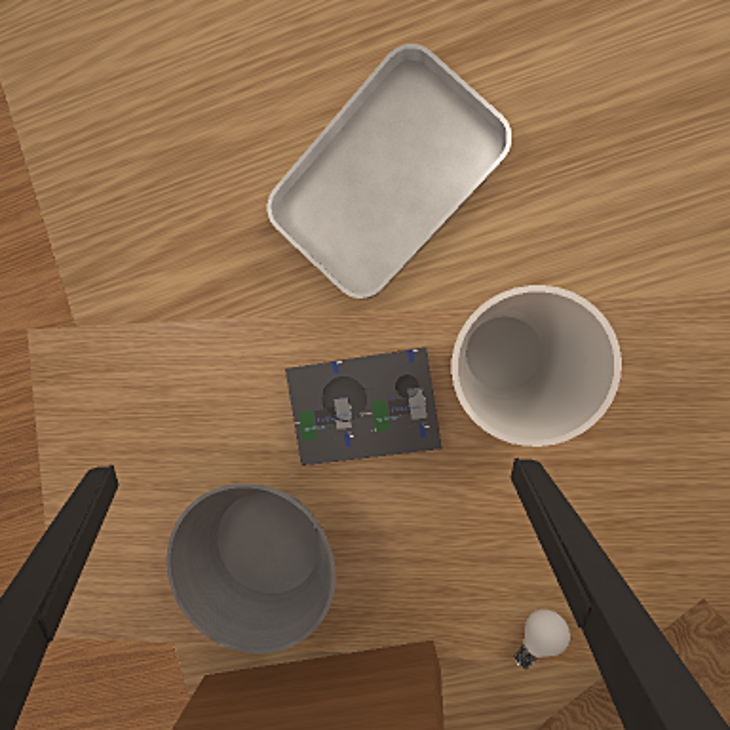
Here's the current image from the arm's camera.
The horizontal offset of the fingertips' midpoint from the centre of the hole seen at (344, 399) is 3.3 cm.
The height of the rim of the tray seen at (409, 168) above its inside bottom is 1.7 cm.
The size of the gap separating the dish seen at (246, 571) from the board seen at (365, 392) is 2.1 cm.
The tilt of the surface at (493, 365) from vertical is 90°.
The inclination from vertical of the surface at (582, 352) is 7°.
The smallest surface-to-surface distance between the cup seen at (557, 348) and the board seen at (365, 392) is 2.0 cm.
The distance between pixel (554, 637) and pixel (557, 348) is 18.1 cm.
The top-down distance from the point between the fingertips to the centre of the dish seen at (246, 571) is 14.8 cm.
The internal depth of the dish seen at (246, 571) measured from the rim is 4.2 cm.
